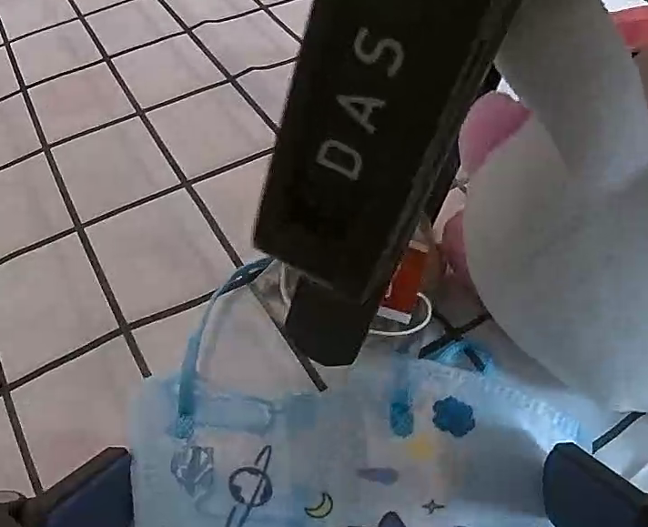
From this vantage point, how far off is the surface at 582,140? about 10.7 cm
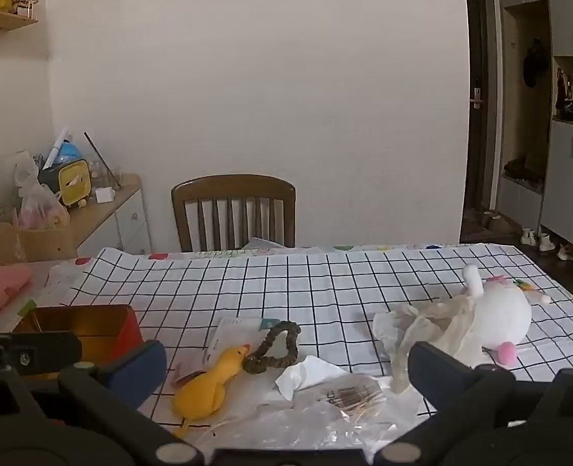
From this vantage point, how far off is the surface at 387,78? about 129.2 cm
